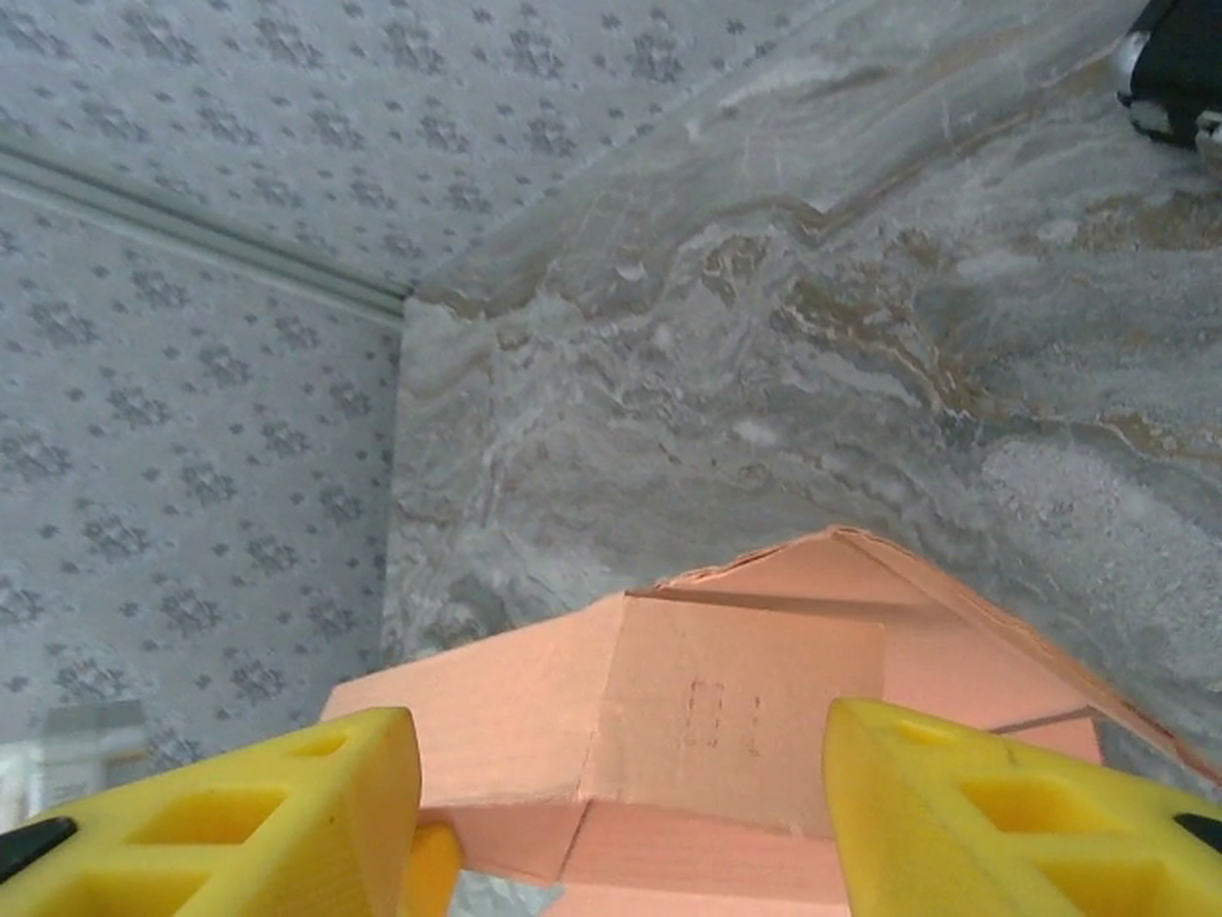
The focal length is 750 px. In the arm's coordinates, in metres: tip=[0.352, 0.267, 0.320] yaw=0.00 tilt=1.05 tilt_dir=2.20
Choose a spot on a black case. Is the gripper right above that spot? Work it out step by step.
Black case: pixel (1169, 58)
Spot straight below the gripper: (781, 733)
Error right in the picture ≈ 0.065 m
Error up in the picture ≈ 0.232 m
Picture right, in the arm's axes = (cos(yaw), sin(yaw)) = (cos(0.00), sin(0.00)) = (1.000, 0.000)
Picture up, in the arm's axes = (-sin(yaw), cos(yaw)) = (0.000, 1.000)
Move = error right · picture right + error up · picture up = 0.065 · (1.000, 0.000) + 0.232 · (0.000, 1.000) = (0.065, 0.232) m
Goal = tip + move = (0.352, 0.267) + (0.065, 0.232) = (0.417, 0.499) m
Distance to move = √(0.065² + 0.232²) = 0.241 m
Lined up (within 0.02 m)? 0.241 ≥ 0.02, so no
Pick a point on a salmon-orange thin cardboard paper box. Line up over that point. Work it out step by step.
Salmon-orange thin cardboard paper box: pixel (621, 749)
Spot straight below the gripper: (781, 733)
Error right in the picture ≈ -0.019 m
Error up in the picture ≈ -0.002 m
Picture right, in the arm's axes = (cos(yaw), sin(yaw)) = (cos(0.00), sin(0.00)) = (1.000, 0.000)
Picture up, in the arm's axes = (-sin(yaw), cos(yaw)) = (0.000, 1.000)
Move = error right · picture right + error up · picture up = -0.019 · (1.000, 0.000) + (-0.002) · (0.000, 1.000) = (-0.019, -0.002) m
Goal = tip + move = (0.352, 0.267) + (-0.019, -0.002) = (0.333, 0.265) m
Distance to move = √((-0.019)² + (-0.002)²) = 0.019 m
Lined up before moving (within 0.02 m)? 0.019 < 0.02, so yes
